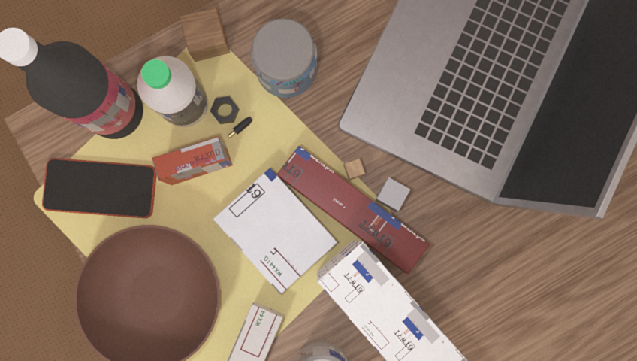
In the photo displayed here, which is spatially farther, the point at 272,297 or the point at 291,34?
the point at 272,297

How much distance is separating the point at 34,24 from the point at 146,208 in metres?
0.968

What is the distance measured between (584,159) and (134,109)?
0.538 metres

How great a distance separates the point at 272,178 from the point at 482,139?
277 mm

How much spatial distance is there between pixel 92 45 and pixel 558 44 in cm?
113.1

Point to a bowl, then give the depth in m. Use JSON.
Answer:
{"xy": [146, 295], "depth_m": 0.864}

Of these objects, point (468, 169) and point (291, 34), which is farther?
point (468, 169)

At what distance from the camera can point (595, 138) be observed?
73.0 centimetres

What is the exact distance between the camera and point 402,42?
888mm

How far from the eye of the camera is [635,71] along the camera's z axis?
0.721 meters

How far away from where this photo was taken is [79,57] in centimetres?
68.5

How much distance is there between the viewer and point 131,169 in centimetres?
87.4

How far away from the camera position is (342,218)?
84.0cm

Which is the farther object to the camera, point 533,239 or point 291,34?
point 533,239

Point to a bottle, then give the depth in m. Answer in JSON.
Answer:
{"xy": [173, 91], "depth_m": 0.758}

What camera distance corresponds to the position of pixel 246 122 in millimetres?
878

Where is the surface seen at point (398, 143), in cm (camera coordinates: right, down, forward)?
(10.4, -4.8, 87.6)

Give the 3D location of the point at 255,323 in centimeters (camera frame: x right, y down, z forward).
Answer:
(-7.8, 17.5, 82.9)

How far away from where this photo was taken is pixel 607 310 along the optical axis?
2.851ft
